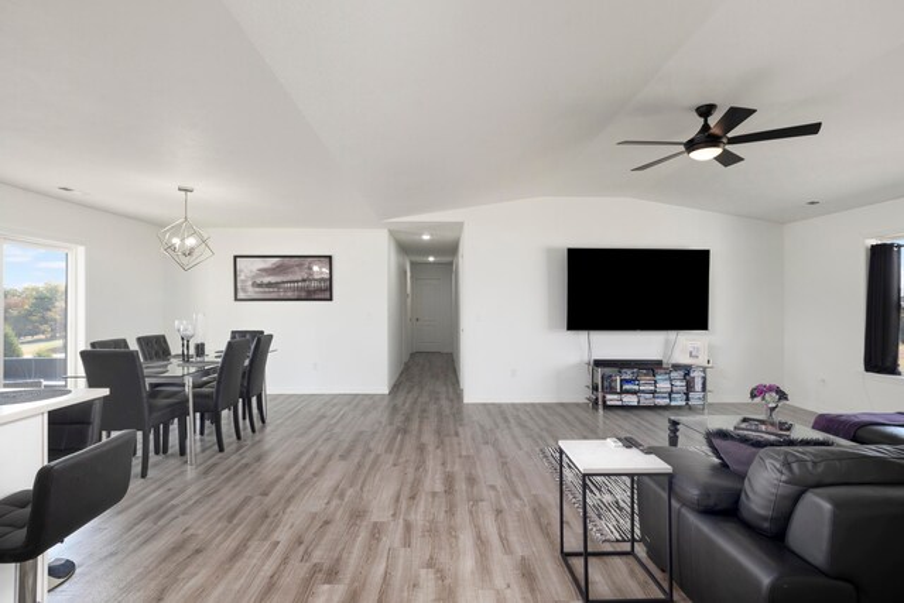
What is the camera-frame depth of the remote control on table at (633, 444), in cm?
212.5
